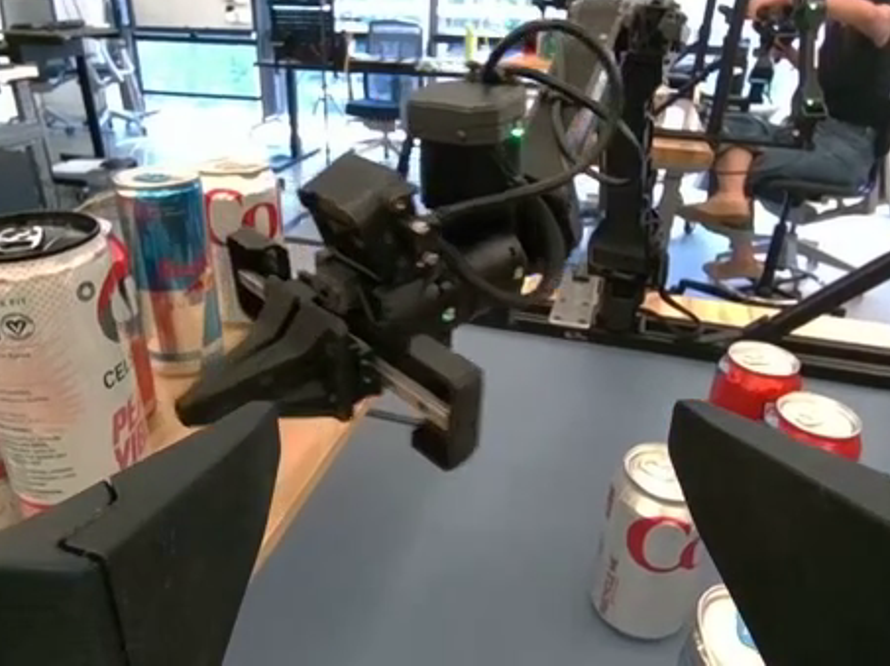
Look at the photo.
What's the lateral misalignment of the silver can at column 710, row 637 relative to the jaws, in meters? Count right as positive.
+0.124
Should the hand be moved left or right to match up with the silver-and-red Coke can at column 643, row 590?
right
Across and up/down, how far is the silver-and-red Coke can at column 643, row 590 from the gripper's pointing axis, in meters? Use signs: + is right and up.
(+0.136, -0.251)
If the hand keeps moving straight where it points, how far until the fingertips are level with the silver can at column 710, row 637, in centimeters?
12.7
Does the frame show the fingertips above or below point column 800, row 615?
Above
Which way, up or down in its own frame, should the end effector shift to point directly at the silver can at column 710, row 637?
down
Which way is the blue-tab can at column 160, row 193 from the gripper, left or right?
left
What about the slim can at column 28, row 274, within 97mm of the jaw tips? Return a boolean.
False
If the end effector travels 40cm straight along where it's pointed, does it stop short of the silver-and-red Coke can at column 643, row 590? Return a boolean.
False
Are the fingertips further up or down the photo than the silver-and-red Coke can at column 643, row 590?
Up
